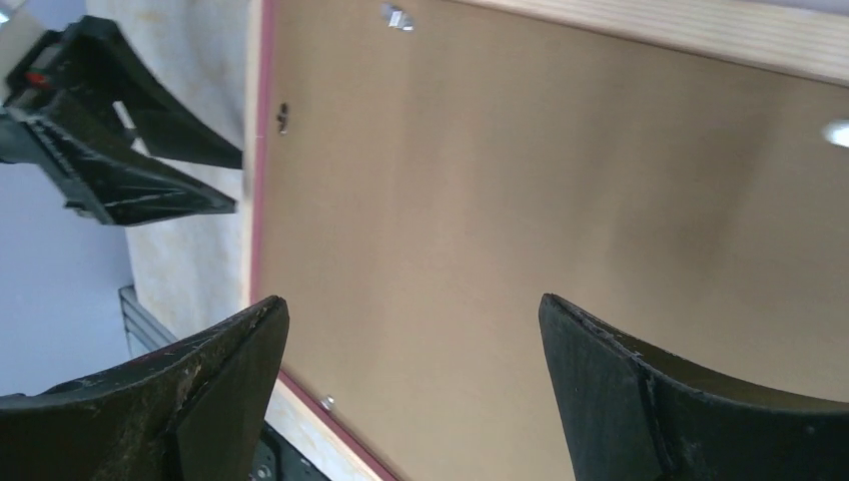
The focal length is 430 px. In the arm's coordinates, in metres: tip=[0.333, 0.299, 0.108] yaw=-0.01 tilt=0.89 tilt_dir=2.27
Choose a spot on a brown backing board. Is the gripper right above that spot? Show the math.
Brown backing board: at (517, 157)
Spot straight below the gripper: (523, 253)
Error right in the image ≈ -0.004 m
Error up in the image ≈ 0.047 m
Image right, in the arm's axes = (cos(yaw), sin(yaw)) = (cos(-0.01), sin(-0.01)) = (1.000, -0.010)
Image up, in the arm's axes = (-sin(yaw), cos(yaw)) = (0.010, 1.000)
Move = error right × image right + error up × image up = -0.004 × (1.000, -0.010) + 0.047 × (0.010, 1.000) = (-0.004, 0.047) m
Goal = tip + move = (0.333, 0.299) + (-0.004, 0.047) = (0.329, 0.346) m
Distance to move = √((-0.004)² + 0.047²) = 0.047 m
Lined up (within 0.02 m)? 0.047 ≥ 0.02, so no
